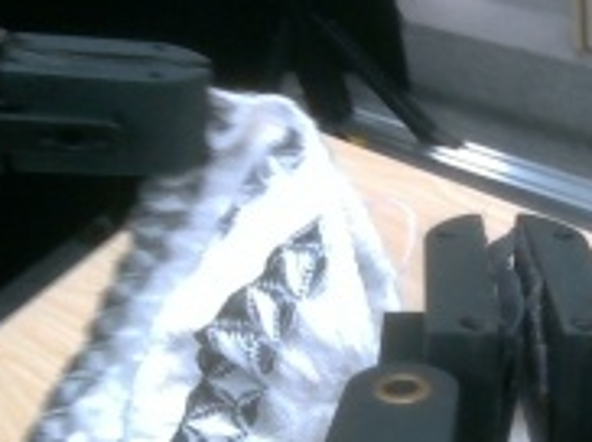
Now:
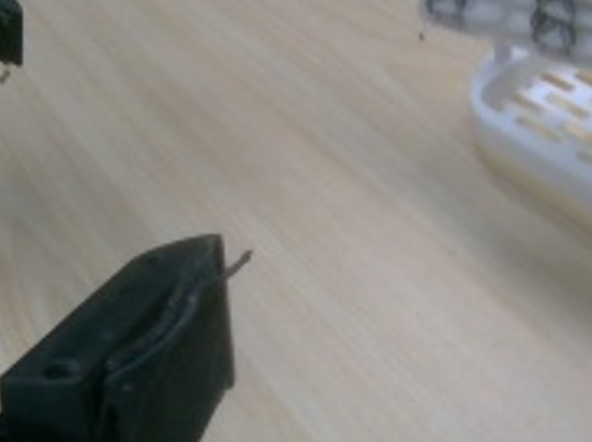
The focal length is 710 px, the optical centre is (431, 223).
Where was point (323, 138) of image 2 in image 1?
out of view
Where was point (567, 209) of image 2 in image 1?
out of view
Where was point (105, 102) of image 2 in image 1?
out of view
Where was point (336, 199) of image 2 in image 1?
out of view
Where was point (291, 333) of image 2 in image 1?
out of view
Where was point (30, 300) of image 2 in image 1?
out of view
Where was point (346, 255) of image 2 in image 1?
out of view
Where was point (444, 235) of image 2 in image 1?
out of view
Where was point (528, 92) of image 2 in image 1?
out of view
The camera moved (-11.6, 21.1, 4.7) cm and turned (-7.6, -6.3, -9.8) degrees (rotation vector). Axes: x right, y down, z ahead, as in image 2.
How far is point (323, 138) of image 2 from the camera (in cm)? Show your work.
In image 1: out of view, so can't triangulate
Depth ≈ 31.1 cm
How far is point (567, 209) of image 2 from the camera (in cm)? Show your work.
In image 1: out of view, so can't triangulate
Depth ≈ 26.2 cm
